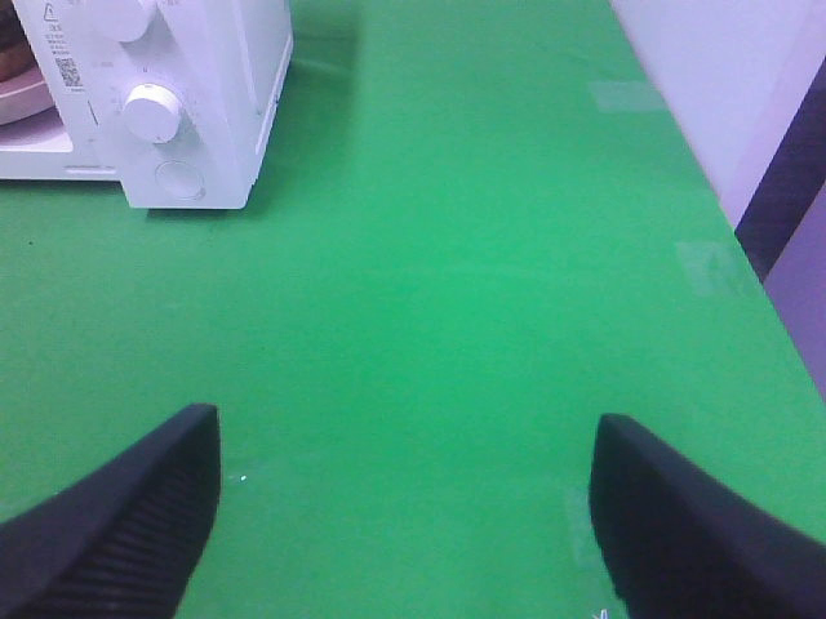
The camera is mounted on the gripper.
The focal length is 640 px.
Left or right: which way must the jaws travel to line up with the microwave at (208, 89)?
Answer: Left
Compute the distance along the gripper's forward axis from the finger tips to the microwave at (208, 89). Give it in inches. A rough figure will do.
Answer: 14 inches
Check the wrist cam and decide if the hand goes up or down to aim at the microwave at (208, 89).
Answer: Up
